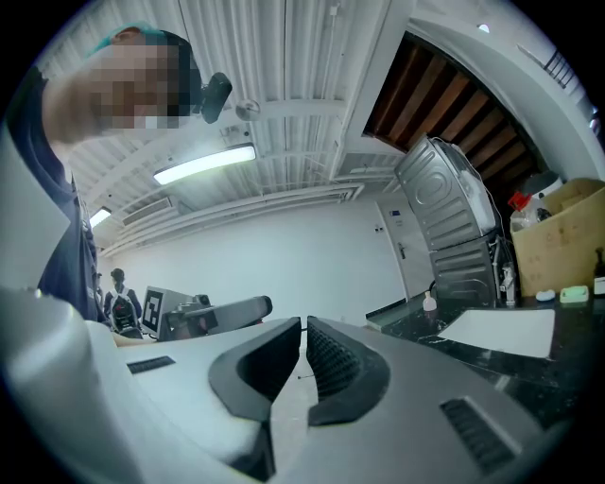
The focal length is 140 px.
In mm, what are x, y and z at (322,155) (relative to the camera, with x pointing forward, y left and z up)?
(1919, -311, 1356)

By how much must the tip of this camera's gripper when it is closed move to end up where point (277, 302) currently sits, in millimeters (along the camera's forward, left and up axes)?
(2092, 392, -859)

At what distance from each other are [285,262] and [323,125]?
2055 mm

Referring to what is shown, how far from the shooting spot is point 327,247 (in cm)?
244.5

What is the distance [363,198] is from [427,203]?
6.438ft

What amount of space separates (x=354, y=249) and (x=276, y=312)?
171.1cm

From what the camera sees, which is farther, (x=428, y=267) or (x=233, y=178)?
(x=428, y=267)

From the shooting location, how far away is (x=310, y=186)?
8.422ft

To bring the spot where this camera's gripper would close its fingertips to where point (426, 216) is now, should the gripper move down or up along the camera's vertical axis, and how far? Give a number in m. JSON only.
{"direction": "up", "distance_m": 0.289}

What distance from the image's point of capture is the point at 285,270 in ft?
7.607

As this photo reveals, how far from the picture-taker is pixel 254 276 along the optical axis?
2.277 m

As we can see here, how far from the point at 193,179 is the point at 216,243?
1174mm

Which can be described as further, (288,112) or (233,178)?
(233,178)

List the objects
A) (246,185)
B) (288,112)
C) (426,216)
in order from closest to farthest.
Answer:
(426,216) < (288,112) < (246,185)

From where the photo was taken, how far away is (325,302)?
2.231 meters

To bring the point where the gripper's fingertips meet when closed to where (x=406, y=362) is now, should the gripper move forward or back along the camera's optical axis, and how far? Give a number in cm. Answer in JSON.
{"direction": "back", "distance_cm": 6.2}

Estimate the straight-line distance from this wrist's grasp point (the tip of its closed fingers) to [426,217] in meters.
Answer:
1.354

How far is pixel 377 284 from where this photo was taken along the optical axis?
2335 millimetres

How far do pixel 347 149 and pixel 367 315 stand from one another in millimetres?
2583

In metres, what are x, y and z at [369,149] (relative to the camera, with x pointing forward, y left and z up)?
(1.654, -0.930, 1.333)

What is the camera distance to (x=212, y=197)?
83.66 inches

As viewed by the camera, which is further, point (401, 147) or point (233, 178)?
point (233, 178)

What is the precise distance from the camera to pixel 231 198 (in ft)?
7.546

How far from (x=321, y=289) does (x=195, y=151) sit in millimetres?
2691

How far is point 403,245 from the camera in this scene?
2.530m

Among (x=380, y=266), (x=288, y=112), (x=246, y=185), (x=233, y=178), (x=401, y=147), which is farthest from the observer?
(x=380, y=266)

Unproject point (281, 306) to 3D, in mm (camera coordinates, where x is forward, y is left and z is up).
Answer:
(2183, 337, -986)
